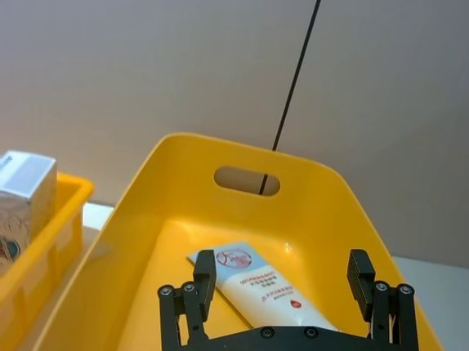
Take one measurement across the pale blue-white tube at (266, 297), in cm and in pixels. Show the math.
Physical size ~ 5.5 cm
Edge pixels: (246, 318), (285, 279)
Apparent size = sqrt((285 - 246)**2 + (318 - 279)**2) = 55 px
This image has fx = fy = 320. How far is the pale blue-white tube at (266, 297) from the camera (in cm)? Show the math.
Distance from the camera = focal length * physical size / apparent size = 320 * 5.5 / 55 = 32.0 cm
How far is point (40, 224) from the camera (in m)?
0.253
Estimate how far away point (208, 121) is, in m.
0.355
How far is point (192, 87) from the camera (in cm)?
33.5
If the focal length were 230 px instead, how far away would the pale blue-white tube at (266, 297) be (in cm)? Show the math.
Distance from the camera = focal length * physical size / apparent size = 230 * 5.5 / 55 = 23.0 cm
